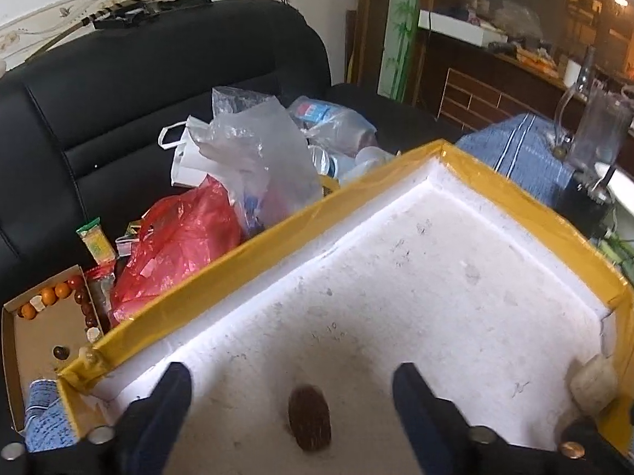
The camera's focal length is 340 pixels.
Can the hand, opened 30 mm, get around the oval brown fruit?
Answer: yep
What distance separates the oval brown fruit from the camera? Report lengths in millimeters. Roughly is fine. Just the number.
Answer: 145
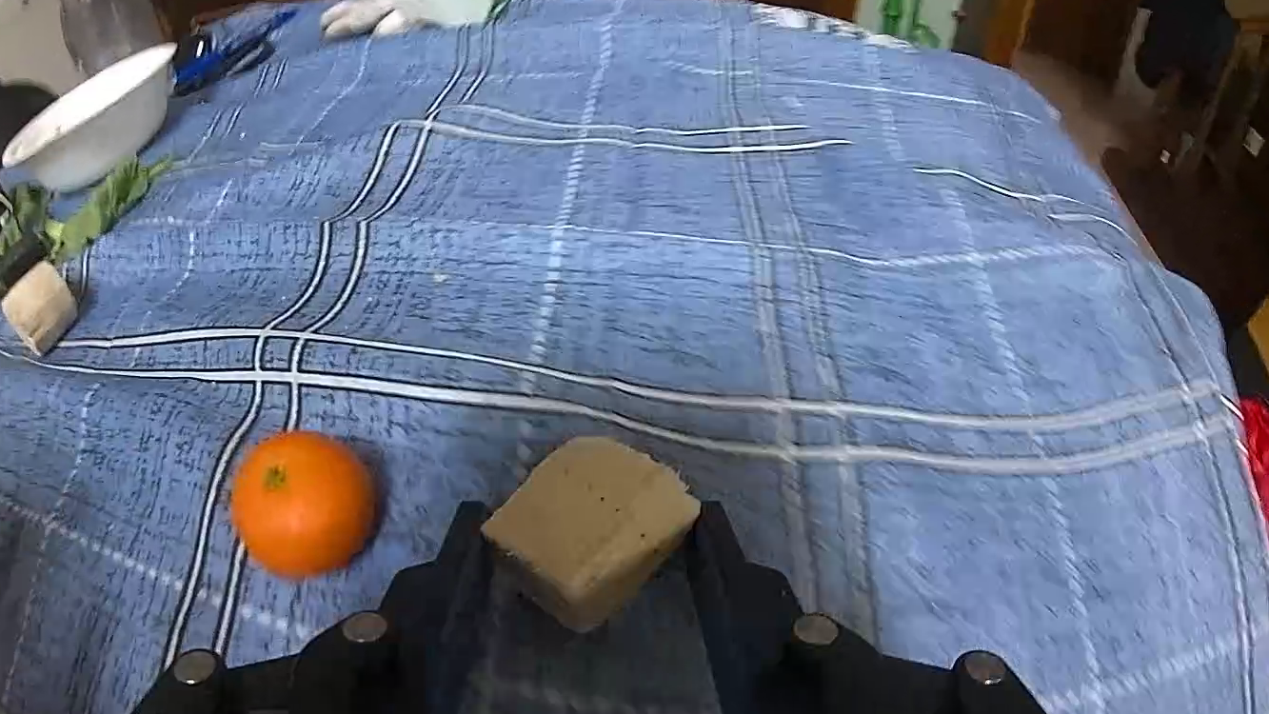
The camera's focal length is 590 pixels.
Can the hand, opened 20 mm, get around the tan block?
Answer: nope
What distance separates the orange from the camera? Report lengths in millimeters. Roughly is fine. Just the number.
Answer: 112
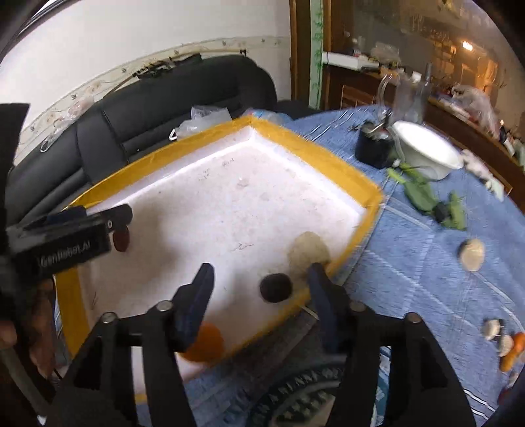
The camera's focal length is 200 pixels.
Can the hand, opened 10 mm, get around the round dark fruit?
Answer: nope
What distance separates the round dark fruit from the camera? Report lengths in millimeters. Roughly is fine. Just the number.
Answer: 148
